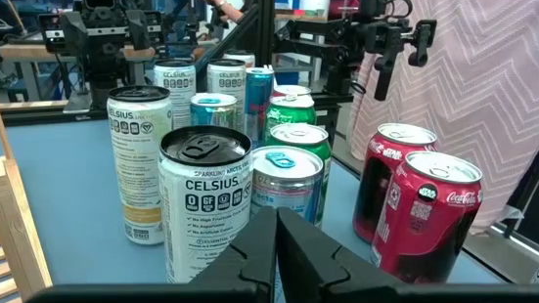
Prompt: In Hebrew reading order, which of the white can seen at (174, 70) or the red can seen at (432, 202) would be read last?
Response: the white can

Prompt: In the camera's view, which way would the red can seen at (432, 202) need to slide to line up with the white can seen at (174, 70): left or right?
Response: left

Prompt: Would `dist(the red can seen at (432, 202)) > dist(the white can seen at (174, 70))` evaluate to true, with dist measured from the camera?
Response: no

Prompt: Suppose one were moved onto the camera's line of sight to the other, both keeping their distances. Which of the red can seen at (432, 202) or the white can seen at (174, 70) would do the blocking?
Response: the red can

